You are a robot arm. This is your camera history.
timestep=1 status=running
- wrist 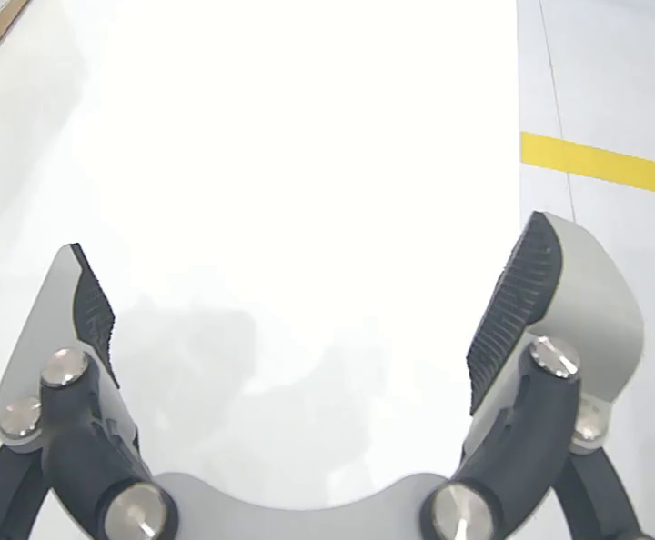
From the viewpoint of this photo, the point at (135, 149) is 25.0cm away.
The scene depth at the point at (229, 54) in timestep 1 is 27.9cm.
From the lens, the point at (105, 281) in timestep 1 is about 22.8cm away.
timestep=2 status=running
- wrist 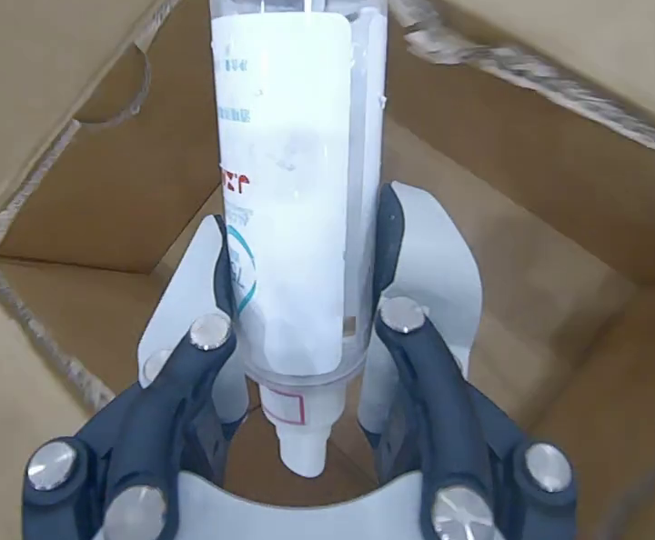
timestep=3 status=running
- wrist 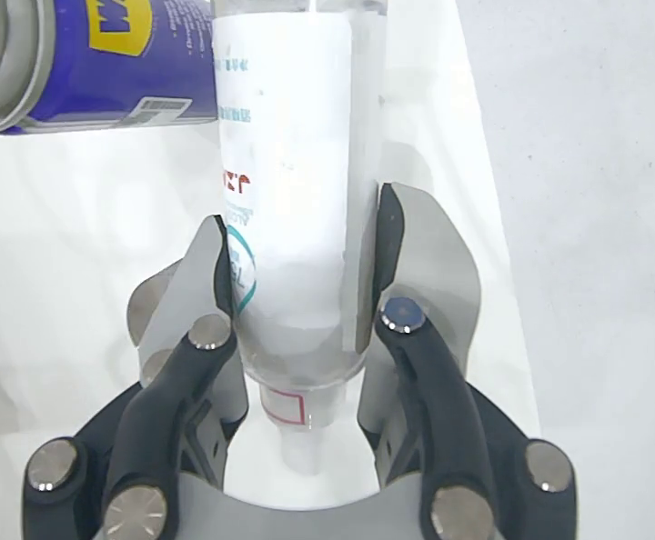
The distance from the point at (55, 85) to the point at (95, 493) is 7.2cm.
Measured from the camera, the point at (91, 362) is 22.5cm away.
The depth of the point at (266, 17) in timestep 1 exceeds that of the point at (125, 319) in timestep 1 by 6.9cm.
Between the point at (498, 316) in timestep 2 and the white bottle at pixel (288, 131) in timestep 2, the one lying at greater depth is the point at (498, 316) in timestep 2.
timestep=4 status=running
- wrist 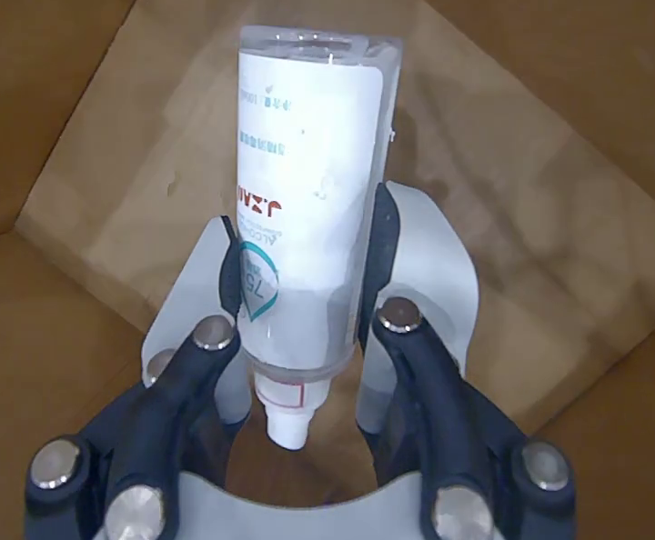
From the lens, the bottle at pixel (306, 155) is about 9.1cm away.
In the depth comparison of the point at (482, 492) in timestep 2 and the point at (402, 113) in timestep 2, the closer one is the point at (482, 492) in timestep 2.
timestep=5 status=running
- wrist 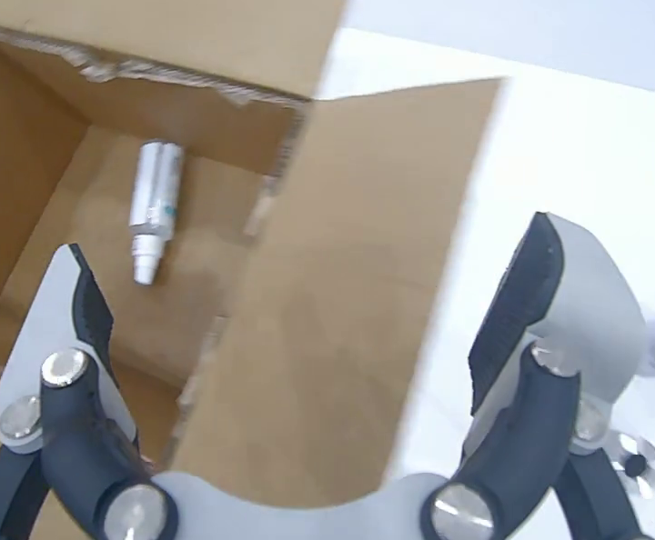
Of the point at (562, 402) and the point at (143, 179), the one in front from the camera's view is the point at (562, 402).
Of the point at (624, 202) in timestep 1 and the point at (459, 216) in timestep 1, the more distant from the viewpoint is the point at (624, 202) in timestep 1.
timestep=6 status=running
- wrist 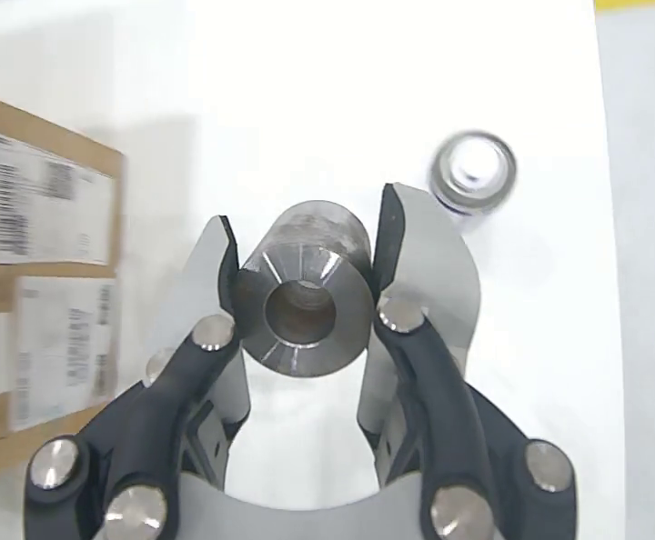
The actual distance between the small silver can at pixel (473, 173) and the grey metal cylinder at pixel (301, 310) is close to 13.3cm.
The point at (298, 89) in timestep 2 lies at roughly 8.4cm from the camera.
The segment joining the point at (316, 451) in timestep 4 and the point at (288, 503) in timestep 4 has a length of 2.9cm.
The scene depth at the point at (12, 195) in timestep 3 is 20.1cm.
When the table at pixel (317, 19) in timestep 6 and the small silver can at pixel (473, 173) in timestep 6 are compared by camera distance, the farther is the table.
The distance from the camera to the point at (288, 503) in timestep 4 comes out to 24.0cm.
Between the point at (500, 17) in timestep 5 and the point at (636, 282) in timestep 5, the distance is 102.8cm.
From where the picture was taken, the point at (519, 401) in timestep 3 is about 17.4cm away.
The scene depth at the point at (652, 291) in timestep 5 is 36.8cm.
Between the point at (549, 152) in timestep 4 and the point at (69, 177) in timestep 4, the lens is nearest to the point at (549, 152) in timestep 4.
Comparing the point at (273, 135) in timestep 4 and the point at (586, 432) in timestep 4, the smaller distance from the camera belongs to the point at (273, 135) in timestep 4.
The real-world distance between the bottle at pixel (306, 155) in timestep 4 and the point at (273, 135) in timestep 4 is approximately 0.8cm.
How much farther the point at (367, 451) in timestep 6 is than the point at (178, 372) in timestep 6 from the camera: 24.9cm.
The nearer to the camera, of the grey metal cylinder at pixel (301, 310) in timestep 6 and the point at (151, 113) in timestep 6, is the grey metal cylinder at pixel (301, 310) in timestep 6.
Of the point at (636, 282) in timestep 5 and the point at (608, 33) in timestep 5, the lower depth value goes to the point at (636, 282) in timestep 5.
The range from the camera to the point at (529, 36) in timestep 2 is 16.1cm.
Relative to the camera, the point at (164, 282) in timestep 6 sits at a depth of 36.5cm.
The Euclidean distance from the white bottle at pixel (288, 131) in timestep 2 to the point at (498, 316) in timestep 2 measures 25.9cm.
